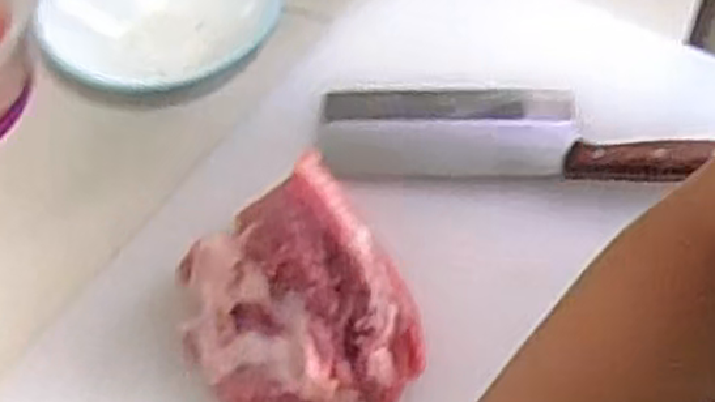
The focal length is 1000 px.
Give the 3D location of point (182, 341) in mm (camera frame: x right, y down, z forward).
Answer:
(-107, 86, 622)

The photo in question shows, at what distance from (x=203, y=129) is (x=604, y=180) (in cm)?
29.8

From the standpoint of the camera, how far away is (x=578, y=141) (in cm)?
68.8

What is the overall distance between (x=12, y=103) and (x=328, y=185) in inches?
10.17

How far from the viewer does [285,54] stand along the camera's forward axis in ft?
2.652

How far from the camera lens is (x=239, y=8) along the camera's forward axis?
0.808m

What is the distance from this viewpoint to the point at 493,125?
70.1 centimetres

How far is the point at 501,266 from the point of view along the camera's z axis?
0.673 metres

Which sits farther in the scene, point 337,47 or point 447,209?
point 337,47

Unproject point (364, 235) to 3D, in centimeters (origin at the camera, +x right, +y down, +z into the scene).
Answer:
(0.4, 2.1, 61.4)

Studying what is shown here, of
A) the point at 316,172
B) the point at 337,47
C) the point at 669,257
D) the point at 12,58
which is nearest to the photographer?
the point at 669,257

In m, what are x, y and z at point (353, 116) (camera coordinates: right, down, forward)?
(-0.003, -0.061, 0.730)

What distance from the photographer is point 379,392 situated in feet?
1.902

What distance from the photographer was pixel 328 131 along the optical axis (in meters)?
0.735

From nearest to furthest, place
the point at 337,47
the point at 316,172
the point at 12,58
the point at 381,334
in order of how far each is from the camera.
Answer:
the point at 381,334, the point at 316,172, the point at 12,58, the point at 337,47

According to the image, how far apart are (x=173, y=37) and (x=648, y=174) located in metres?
0.374

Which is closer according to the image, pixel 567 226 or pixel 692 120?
pixel 567 226

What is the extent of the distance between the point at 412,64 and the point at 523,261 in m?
0.208

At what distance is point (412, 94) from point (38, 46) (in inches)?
10.54

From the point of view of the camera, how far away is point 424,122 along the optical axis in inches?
28.14

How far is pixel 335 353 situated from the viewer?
1.905ft

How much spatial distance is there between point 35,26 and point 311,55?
20.8 cm

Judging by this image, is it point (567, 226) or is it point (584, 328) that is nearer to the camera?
point (584, 328)
